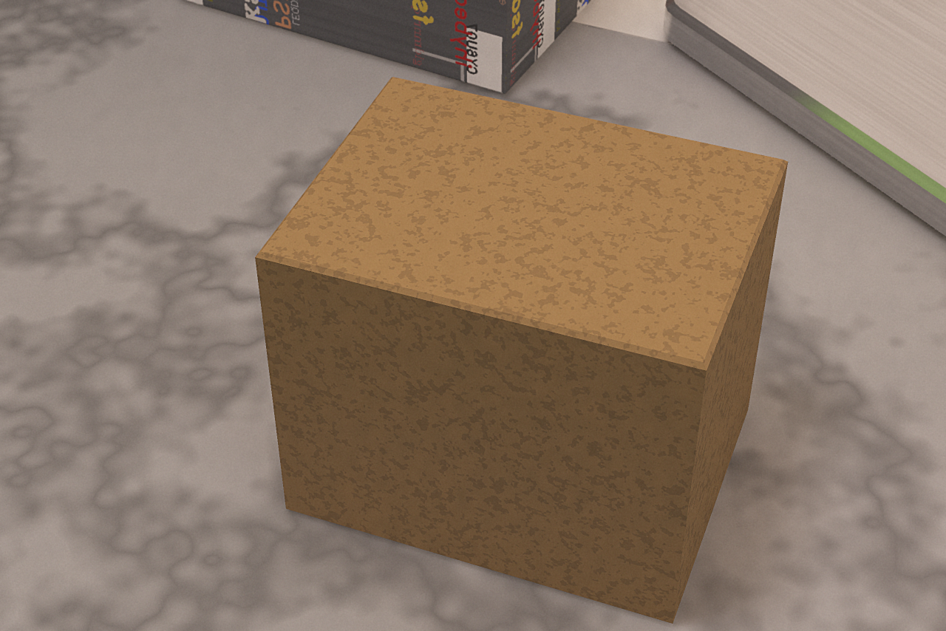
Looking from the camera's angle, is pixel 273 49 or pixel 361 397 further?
pixel 273 49

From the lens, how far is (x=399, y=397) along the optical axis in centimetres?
26.7

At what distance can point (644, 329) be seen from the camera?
0.800ft

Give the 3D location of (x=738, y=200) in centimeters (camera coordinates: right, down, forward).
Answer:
(4.5, -2.0, 26.8)

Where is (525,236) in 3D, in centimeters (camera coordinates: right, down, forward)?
(0.9, -1.3, 26.1)

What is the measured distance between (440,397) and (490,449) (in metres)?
0.013

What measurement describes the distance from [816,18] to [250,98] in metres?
0.148

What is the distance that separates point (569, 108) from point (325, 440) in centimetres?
15.0

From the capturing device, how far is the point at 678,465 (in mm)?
253

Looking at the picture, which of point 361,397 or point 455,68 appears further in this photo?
point 455,68

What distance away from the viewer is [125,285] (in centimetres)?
35.0

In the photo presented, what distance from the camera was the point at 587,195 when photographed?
0.883ft

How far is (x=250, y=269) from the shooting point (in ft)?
1.161

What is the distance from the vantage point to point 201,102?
15.89 inches

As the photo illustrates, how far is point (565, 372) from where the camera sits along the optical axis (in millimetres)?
249

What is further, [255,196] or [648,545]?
[255,196]
